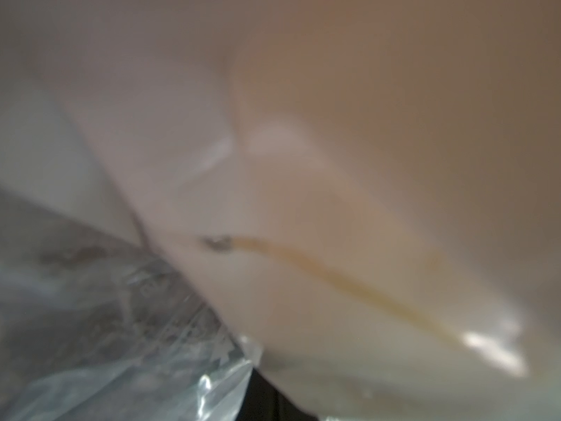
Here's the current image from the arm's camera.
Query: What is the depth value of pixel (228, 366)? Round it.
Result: About 9 centimeters
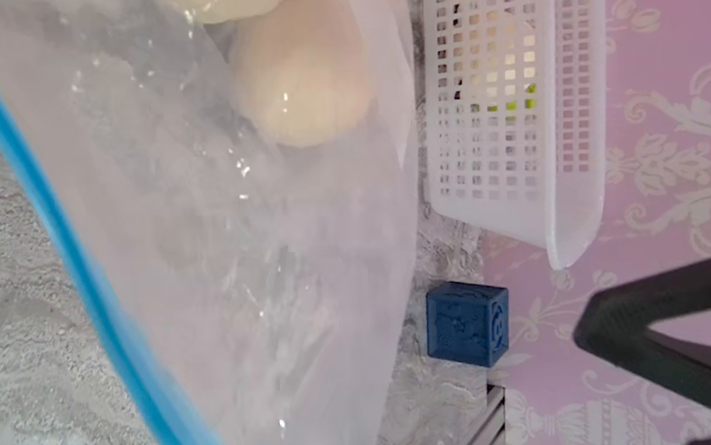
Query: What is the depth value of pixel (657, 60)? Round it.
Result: About 68 centimeters
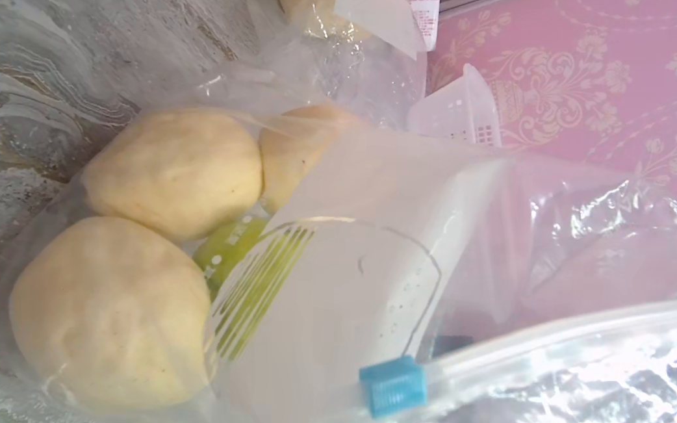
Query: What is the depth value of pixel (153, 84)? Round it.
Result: About 28 centimeters
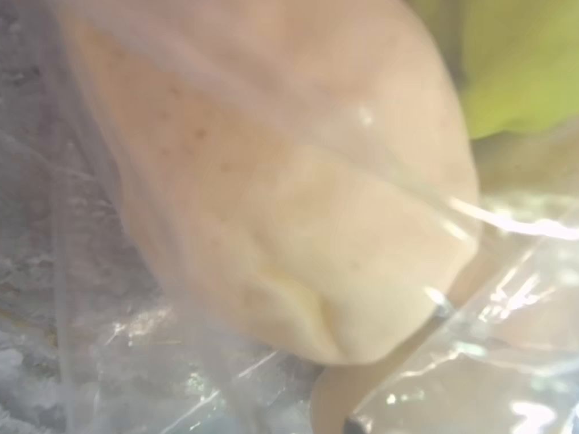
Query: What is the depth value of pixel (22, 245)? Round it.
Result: About 10 centimeters
